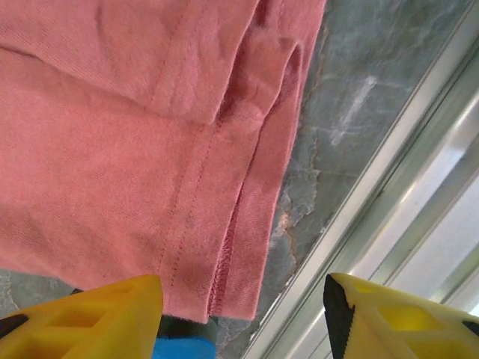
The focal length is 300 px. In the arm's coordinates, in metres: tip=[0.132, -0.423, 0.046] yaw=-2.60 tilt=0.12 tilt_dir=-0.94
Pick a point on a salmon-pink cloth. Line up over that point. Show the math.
Salmon-pink cloth: at (122, 89)
Where the gripper would land: (240, 247)
Error right in the image ≈ -0.035 m
Error up in the image ≈ 0.062 m
Image right, in the arm's axes = (cos(yaw), sin(yaw)) = (cos(-2.60), sin(-2.60)) = (-0.857, -0.516)
Image up, in the arm's axes = (-sin(yaw), cos(yaw)) = (0.516, -0.857)
Move = error right × image right + error up × image up = -0.035 × (-0.857, -0.516) + 0.062 × (0.516, -0.857) = (0.062, -0.035) m
Target = tip + move = (0.132, -0.423) + (0.062, -0.035) = (0.194, -0.458) m
Length of the move = √(0.062² + (-0.035)²) = 0.071 m
Lined up already (within 0.02 m)? 0.071 ≥ 0.02, so no
